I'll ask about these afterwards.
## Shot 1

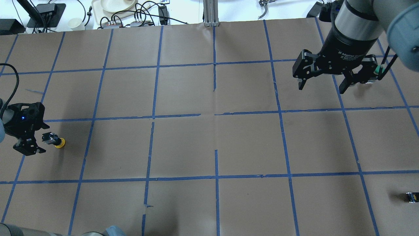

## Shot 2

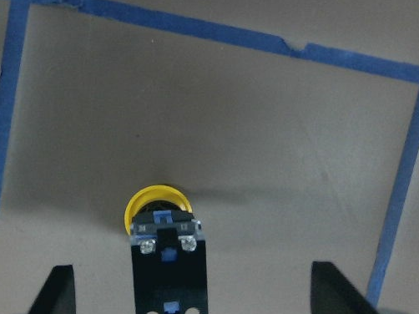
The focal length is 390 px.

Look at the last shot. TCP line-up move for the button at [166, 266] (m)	left by 0.010, up by 0.005
